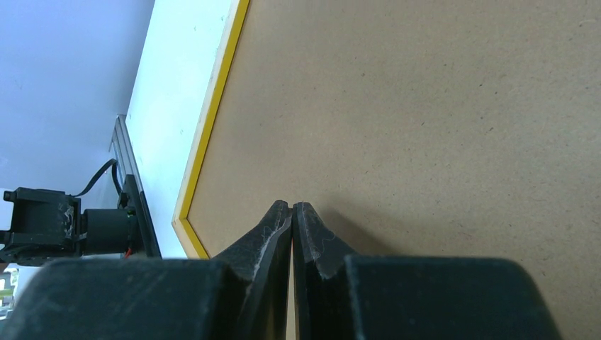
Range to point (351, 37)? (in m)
I'd estimate 0.162 m.
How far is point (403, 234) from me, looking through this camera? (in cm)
Somewhere near 13.1 cm.
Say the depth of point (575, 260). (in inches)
3.5 in, roughly.
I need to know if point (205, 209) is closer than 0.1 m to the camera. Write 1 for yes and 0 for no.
0
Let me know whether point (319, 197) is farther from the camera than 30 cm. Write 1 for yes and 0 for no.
0
